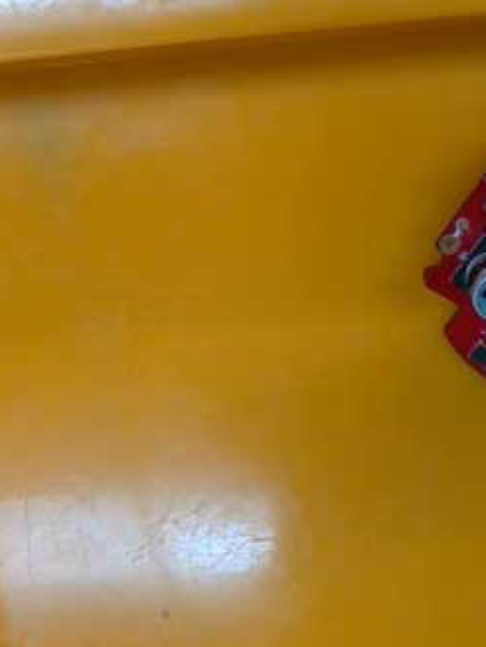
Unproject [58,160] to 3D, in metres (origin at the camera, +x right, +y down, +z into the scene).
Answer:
(-0.051, -0.045, 0.218)

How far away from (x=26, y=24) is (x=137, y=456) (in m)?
0.147

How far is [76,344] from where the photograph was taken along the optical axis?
0.240m

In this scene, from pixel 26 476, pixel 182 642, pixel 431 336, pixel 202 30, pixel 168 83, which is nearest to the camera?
pixel 202 30

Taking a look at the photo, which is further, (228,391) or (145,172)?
(228,391)

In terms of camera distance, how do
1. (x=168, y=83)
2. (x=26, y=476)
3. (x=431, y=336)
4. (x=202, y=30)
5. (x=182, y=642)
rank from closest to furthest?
(x=202, y=30) < (x=168, y=83) < (x=431, y=336) < (x=26, y=476) < (x=182, y=642)

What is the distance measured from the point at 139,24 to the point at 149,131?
0.226 ft

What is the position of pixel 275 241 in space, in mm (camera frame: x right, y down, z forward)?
(10, -24, 226)

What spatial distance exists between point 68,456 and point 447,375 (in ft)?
0.409

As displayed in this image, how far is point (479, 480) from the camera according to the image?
257 mm

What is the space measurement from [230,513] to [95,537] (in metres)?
0.047

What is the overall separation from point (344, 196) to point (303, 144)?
19mm

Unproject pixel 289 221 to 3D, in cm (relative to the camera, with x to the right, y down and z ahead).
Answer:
(1.4, -2.9, 22.3)

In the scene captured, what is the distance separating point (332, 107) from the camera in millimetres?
211

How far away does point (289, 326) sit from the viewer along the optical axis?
9.30 inches

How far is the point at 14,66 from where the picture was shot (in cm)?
15.4

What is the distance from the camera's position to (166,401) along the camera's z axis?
0.810 feet

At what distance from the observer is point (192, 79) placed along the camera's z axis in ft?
0.686

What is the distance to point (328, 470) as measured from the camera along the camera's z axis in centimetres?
25.6

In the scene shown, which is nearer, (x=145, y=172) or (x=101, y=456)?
(x=145, y=172)

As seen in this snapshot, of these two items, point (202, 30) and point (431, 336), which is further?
point (431, 336)

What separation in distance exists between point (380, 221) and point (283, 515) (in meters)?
0.106

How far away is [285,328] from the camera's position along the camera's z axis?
9.31 inches
